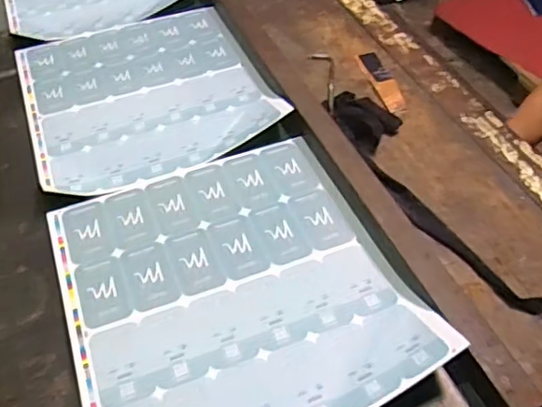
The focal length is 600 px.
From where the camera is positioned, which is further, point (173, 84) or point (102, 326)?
point (173, 84)

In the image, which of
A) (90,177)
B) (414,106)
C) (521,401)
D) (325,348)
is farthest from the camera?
(414,106)

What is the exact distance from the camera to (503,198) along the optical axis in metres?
0.79

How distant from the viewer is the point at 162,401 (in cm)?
59.7

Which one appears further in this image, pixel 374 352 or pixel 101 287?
pixel 101 287

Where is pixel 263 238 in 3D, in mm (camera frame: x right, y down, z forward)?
(-10, 42, 747)

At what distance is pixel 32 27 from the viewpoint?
1.07 metres

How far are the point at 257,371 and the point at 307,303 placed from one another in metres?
0.10

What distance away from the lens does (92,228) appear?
75.7 centimetres

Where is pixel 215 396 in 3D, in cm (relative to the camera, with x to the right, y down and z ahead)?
(-5.5, 18.4, 60.2)

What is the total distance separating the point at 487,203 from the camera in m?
0.79

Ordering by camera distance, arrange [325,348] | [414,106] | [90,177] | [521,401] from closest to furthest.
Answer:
[521,401], [325,348], [90,177], [414,106]

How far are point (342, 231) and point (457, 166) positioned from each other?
201mm

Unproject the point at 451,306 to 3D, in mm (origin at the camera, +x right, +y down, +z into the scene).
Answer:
(185, 105, 642)

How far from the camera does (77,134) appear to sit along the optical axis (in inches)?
34.45

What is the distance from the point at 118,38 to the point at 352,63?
1.359 ft

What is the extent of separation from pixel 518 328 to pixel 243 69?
552 mm

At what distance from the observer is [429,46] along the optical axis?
246.8 cm

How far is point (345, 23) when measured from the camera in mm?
1081

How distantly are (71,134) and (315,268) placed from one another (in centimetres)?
41.8

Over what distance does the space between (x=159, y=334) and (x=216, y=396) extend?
95 millimetres

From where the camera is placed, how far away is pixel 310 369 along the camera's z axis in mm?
626
